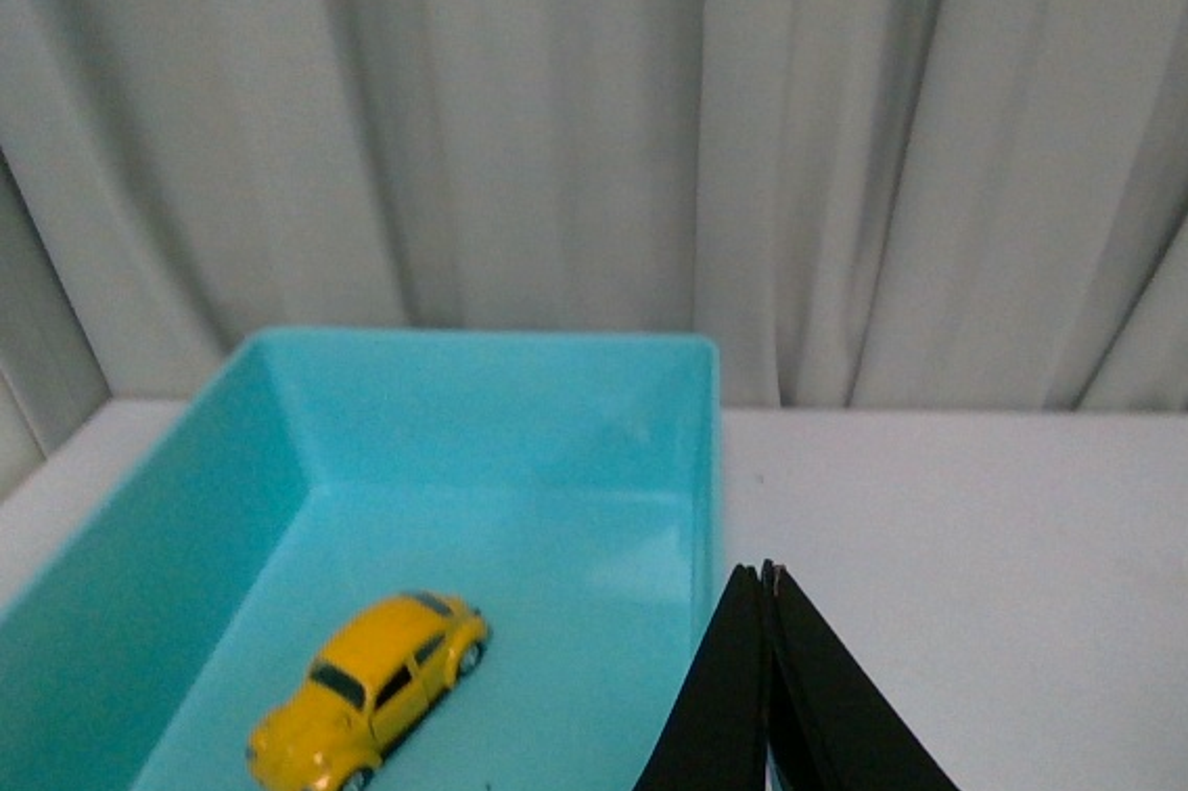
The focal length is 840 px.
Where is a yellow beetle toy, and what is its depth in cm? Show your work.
Pixel: (371, 699)
Endpoints: (320, 653), (407, 732)
Size in pixels = √((407 − 320)² + (732 − 653)²) = 118 px
Real size ≈ 4.7 cm
Distance = focal length × real size ÷ size in pixels = 840 × 4.7 ÷ 118 = 33.5 cm
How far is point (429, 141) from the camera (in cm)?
44.6
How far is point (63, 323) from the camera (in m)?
0.509
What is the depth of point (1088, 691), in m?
0.381
